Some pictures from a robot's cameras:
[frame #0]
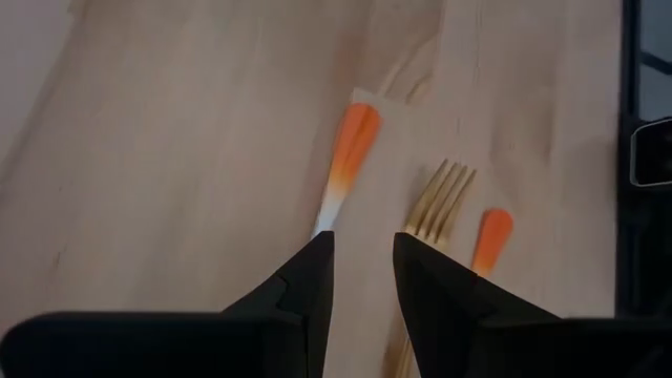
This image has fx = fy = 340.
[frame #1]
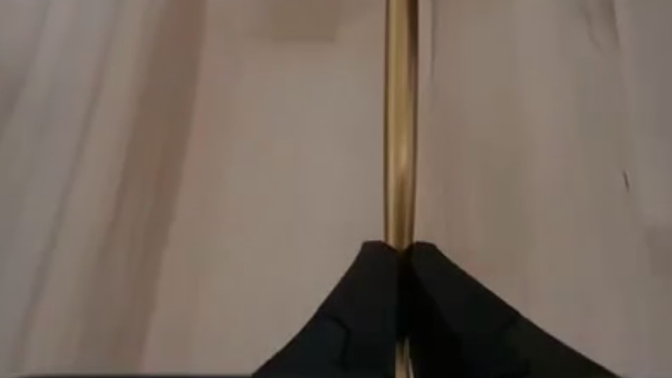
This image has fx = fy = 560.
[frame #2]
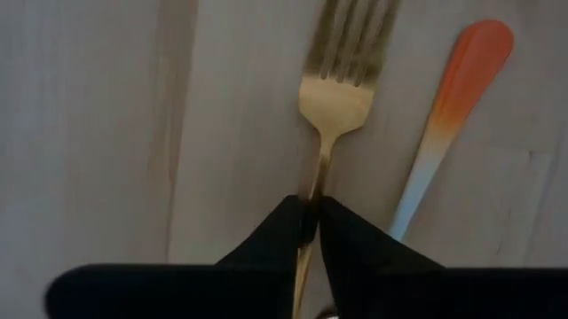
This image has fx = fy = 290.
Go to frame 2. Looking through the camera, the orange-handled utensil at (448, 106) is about 10.3 cm away.
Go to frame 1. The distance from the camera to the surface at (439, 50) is 27.1 cm.
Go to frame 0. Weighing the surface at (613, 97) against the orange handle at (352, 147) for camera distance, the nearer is the orange handle at (352, 147).
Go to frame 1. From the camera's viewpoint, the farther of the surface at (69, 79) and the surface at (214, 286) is the surface at (69, 79).
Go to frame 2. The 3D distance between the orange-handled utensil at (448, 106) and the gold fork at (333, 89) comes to 4.3 cm.
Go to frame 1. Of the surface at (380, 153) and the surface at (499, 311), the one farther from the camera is the surface at (380, 153).
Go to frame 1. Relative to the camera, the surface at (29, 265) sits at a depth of 24.0 cm.
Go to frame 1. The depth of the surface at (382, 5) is 28.2 cm.
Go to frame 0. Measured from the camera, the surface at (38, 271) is 13.9 cm away.
